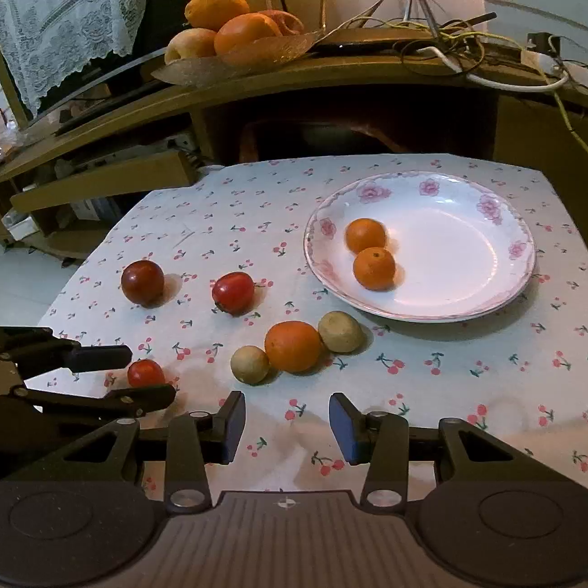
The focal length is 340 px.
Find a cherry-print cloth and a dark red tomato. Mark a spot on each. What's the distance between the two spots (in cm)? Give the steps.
Cherry-print cloth: at (538, 372), depth: about 16.8 cm
Dark red tomato: at (234, 291), depth: about 25.1 cm
Gap across the image: about 20.7 cm
Depth gap = 25.1 - 16.8 = 8.3 cm
Distance = sqrt(gap across the image^2 + depth gap^2) = sqrt(20.7^2 + 8.3^2) = 22.3 cm
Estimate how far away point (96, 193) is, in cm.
52.0
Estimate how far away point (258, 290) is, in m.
0.28
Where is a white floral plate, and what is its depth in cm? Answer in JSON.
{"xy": [462, 249], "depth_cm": 23.9}
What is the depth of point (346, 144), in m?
0.43
